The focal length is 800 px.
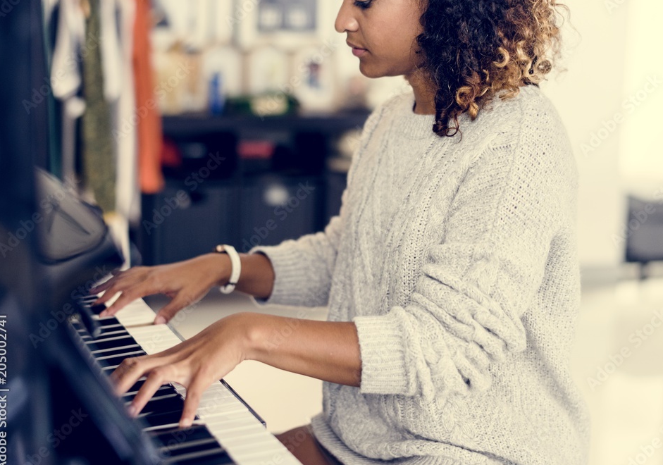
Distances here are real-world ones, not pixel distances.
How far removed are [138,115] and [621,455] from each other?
8.33 feet

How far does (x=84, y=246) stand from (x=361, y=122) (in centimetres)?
333

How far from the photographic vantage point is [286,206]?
433 cm

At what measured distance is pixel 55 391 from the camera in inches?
29.7

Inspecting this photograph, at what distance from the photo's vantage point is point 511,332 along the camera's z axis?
1.13m

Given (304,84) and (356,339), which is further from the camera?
(304,84)

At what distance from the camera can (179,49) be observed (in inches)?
172

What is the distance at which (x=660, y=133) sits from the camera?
4999 mm

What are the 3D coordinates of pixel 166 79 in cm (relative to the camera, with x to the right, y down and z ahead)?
(-87, -80, 422)

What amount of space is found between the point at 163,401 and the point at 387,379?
307 mm

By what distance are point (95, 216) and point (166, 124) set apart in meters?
2.76

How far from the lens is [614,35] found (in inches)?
181

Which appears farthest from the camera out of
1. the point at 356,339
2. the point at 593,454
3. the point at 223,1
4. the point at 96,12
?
the point at 223,1

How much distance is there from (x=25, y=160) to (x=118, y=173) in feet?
11.2

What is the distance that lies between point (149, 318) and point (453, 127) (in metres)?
0.61

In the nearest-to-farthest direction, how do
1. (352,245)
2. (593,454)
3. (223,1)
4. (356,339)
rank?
(356,339) → (352,245) → (593,454) → (223,1)

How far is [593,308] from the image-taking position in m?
4.39

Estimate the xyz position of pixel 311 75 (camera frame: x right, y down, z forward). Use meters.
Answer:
(-0.11, -0.90, 4.62)

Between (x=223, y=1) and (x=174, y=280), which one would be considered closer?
(x=174, y=280)

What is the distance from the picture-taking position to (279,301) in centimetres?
163

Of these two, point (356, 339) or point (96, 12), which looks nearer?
point (356, 339)

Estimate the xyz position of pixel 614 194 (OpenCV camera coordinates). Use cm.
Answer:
(168, -22, 474)

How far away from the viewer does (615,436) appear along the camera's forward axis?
2.97m
